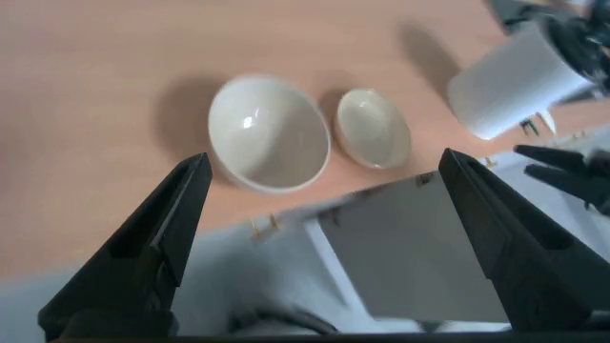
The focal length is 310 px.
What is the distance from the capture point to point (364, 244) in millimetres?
1081

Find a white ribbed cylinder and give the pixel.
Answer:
(510, 81)

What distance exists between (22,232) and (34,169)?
0.202 feet

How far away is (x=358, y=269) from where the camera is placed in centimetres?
116.9

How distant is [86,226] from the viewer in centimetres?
30.2

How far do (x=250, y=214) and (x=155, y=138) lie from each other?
14.0 cm

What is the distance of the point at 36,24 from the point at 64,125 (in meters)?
0.127

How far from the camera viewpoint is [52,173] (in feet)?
0.994

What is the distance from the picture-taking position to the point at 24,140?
30.1 cm

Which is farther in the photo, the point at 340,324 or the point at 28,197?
the point at 340,324

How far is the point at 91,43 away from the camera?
361 mm

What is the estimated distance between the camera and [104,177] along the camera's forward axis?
1.057ft

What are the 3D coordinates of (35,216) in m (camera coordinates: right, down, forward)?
(-0.251, 0.038, 0.287)

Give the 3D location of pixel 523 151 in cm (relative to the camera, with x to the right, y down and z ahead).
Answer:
(30.8, -3.5, 43.3)

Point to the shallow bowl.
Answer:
[373, 128]

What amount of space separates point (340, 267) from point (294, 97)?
103.3 centimetres

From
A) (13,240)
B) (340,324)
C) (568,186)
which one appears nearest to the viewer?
(13,240)

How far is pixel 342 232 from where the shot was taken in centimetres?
114.4

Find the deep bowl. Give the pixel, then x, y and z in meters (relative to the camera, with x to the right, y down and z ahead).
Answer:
(270, 133), at (-0.044, -0.054, 0.404)

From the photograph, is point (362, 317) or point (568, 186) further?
point (362, 317)
